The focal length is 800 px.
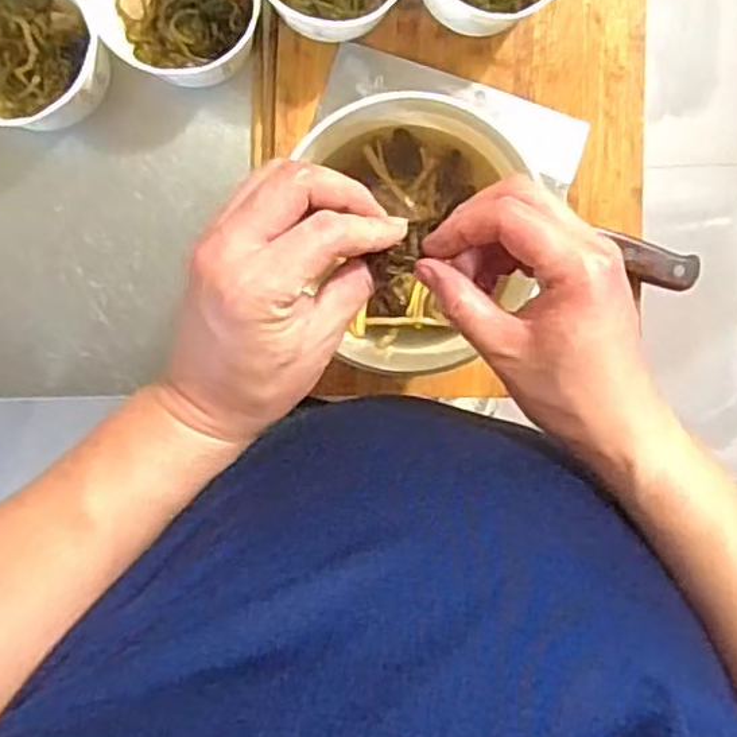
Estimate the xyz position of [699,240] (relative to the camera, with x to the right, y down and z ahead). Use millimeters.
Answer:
(651, -255, 1506)

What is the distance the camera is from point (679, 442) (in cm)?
37.7

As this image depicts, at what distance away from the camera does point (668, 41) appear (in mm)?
1418

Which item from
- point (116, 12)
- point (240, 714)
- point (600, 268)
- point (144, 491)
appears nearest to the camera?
point (240, 714)

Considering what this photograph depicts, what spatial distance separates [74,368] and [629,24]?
0.53 metres

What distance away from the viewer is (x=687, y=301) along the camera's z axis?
155.2cm

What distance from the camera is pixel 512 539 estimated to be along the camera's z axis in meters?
0.32

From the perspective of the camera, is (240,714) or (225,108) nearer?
(240,714)

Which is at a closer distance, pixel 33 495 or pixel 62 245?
pixel 33 495

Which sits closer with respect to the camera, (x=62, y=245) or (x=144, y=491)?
(x=144, y=491)

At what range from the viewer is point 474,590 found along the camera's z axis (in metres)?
0.29

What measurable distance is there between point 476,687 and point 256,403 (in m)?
0.17

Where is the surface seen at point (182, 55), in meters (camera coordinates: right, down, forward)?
(-0.139, -0.238, 0.592)

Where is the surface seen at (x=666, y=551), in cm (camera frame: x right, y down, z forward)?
(13.8, 8.1, 37.3)

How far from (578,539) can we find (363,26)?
41.7 cm

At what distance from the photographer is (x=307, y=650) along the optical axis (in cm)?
26.7

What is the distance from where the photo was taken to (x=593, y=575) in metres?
0.33

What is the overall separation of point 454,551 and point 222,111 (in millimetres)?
459

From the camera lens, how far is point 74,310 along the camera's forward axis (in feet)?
2.14

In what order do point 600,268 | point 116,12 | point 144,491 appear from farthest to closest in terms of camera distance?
point 116,12, point 144,491, point 600,268

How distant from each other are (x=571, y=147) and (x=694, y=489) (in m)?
0.34

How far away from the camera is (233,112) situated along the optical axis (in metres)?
0.64

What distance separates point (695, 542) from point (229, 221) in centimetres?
25.4
